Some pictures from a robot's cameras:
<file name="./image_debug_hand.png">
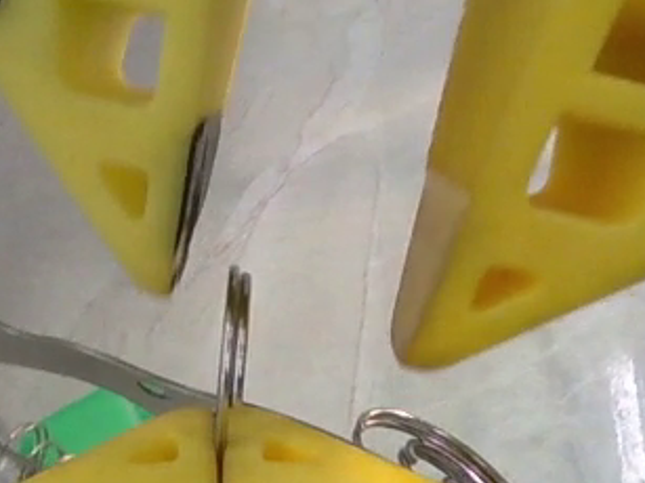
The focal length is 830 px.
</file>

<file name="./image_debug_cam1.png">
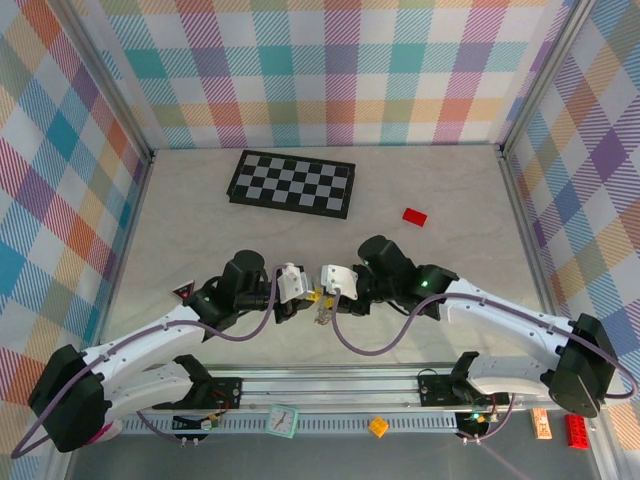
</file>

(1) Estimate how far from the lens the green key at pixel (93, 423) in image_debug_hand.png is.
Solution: About 25.6 centimeters from the camera.
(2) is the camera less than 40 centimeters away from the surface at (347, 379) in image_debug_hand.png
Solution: yes
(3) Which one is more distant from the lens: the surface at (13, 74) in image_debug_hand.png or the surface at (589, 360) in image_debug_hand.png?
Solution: Farther: the surface at (589, 360) in image_debug_hand.png
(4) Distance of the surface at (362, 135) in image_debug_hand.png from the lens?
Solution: Somewhere near 31.9 centimeters.
